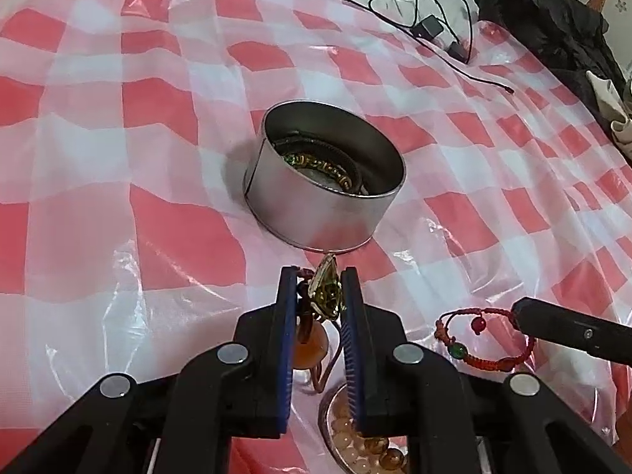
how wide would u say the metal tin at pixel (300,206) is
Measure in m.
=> 0.085m
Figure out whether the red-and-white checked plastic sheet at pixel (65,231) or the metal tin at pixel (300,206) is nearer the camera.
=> the red-and-white checked plastic sheet
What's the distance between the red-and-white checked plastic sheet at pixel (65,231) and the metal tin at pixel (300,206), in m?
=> 0.127m
